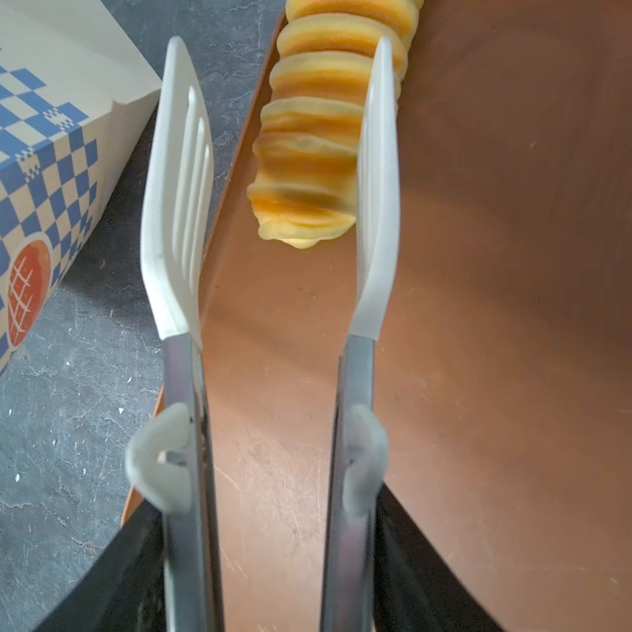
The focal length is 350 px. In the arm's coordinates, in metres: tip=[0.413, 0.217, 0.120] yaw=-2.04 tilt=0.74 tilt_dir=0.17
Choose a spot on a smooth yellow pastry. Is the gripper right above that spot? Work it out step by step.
Smooth yellow pastry: at (330, 31)
Where the gripper would land: (266, 505)
Gap right in the image: about 0.005 m
Gap up in the image: about 0.167 m
Image right, in the arm's axes = (cos(yaw), sin(yaw)) = (cos(-2.04), sin(-2.04)) = (-0.452, -0.892)
Image up, in the arm's axes = (-sin(yaw), cos(yaw)) = (0.892, -0.452)
Move = gap right * image right + gap up * image up = 0.005 * (-0.452, -0.892) + 0.167 * (0.892, -0.452) = (0.147, -0.080) m
Goal = tip + move = (0.413, 0.217) + (0.147, -0.080) = (0.560, 0.137) m
Distance to move = sqrt(0.147^2 + (-0.080)^2) = 0.167 m
Lined up (within 0.02 m)? 0.167 >= 0.02, so no
